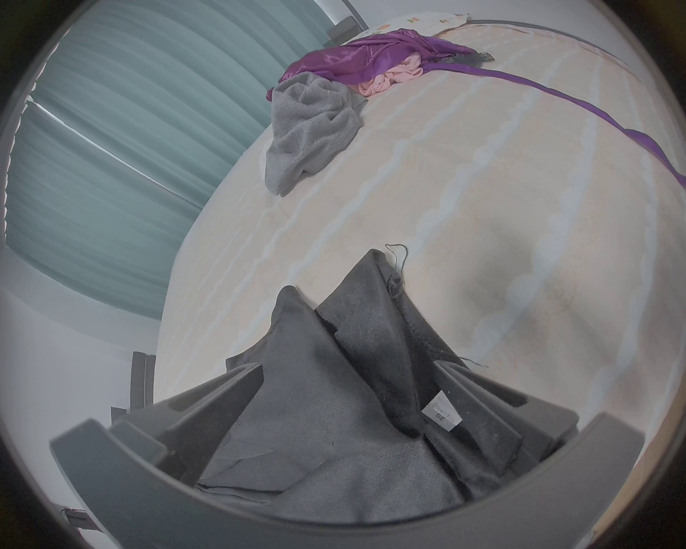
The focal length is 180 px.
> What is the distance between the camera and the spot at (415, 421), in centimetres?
Looks like 8.1 cm.
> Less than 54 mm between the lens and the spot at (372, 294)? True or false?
False
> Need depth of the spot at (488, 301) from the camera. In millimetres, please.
I'd estimate 89 mm.
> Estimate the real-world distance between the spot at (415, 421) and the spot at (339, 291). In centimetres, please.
It's about 9.6 cm.
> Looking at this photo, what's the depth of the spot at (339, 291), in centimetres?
About 13.5 cm.
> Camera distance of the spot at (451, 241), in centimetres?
Roughly 11.2 cm from the viewpoint.
